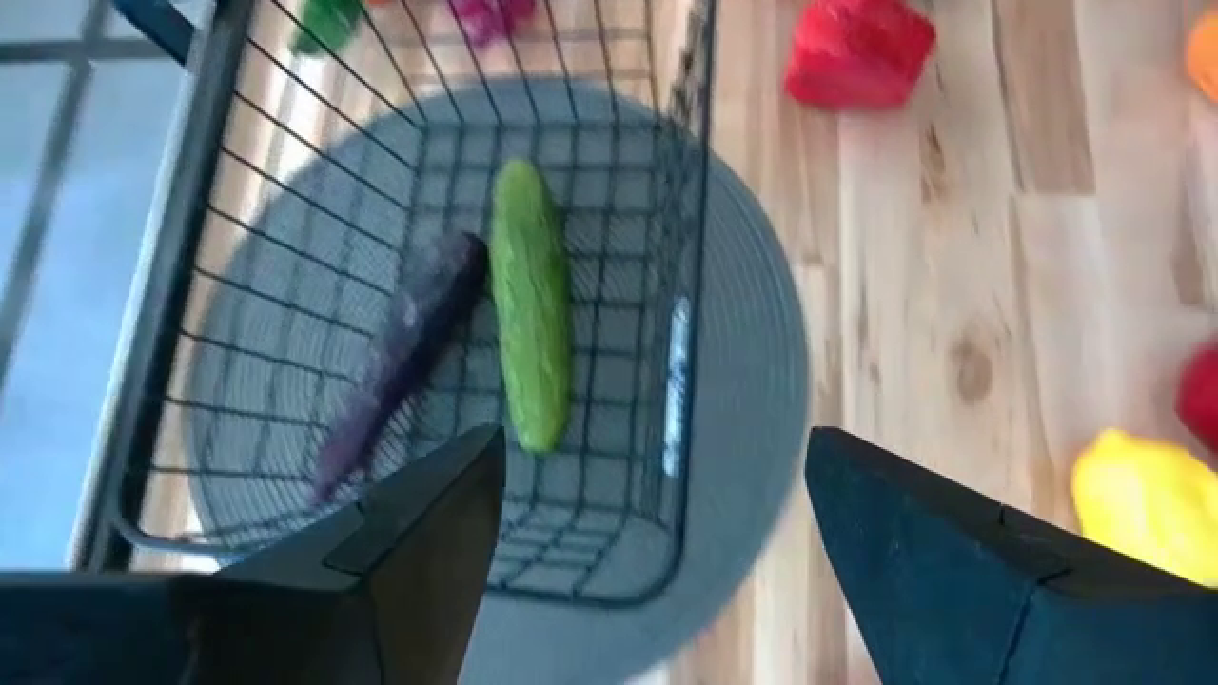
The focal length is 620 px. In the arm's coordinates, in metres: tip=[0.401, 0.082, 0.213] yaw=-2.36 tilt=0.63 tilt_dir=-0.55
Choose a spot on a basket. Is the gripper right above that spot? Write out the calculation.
Basket: pixel (349, 145)
Where the gripper would land: (707, 492)
Gap right in the image ≈ -0.223 m
Gap up in the image ≈ 0.221 m
Image right, in the arm's axes = (cos(yaw), sin(yaw)) = (cos(-2.36), sin(-2.36)) = (-0.710, -0.704)
Image up, in the arm's axes = (-sin(yaw), cos(yaw)) = (0.704, -0.710)
Move = gap right × image right + gap up × image up = -0.223 × (-0.710, -0.704) + 0.221 × (0.704, -0.710) = (0.314, 0.000) m
Goal = tip + move = (0.401, 0.082) + (0.314, 0.000) = (0.715, 0.082) m
Length of the move = √(0.314² + 0.000²) = 0.314 m
Lined up (within 0.02 m)? 0.314 ≥ 0.02, so no
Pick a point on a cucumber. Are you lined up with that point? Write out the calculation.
Cucumber: pixel (530, 276)
Where the gripper would land: (707, 492)
Gap right in the image ≈ -0.085 m
Gap up in the image ≈ 0.107 m
Image right, in the arm's axes = (cos(yaw), sin(yaw)) = (cos(-2.36), sin(-2.36)) = (-0.710, -0.704)
Image up, in the arm's axes = (-sin(yaw), cos(yaw)) = (0.704, -0.710)
Move = gap right × image right + gap up × image up = -0.085 × (-0.710, -0.704) + 0.107 × (0.704, -0.710) = (0.136, -0.016) m
Goal = tip + move = (0.401, 0.082) + (0.136, -0.016) = (0.537, 0.066) m
Length of the move = √(0.136² + (-0.016)²) = 0.137 m
Lined up (within 0.02 m)? 0.137 ≥ 0.02, so no
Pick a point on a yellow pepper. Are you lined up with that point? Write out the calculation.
Yellow pepper: pixel (1144, 486)
Where the gripper would land: (707, 492)
Gap right in the image ≈ 0.182 m
Gap up in the image ≈ 0.001 m
Image right, in the arm's axes = (cos(yaw), sin(yaw)) = (cos(-2.36), sin(-2.36)) = (-0.710, -0.704)
Image up, in the arm's axes = (-sin(yaw), cos(yaw)) = (0.704, -0.710)
Move = gap right × image right + gap up × image up = 0.182 × (-0.710, -0.704) + 0.001 × (0.704, -0.710) = (-0.129, -0.129) m
Goal = tip + move = (0.401, 0.082) + (-0.129, -0.129) = (0.272, -0.047) m
Length of the move = √((-0.129)² + (-0.129)²) = 0.182 m
Lined up (within 0.02 m)? 0.182 ≥ 0.02, so no
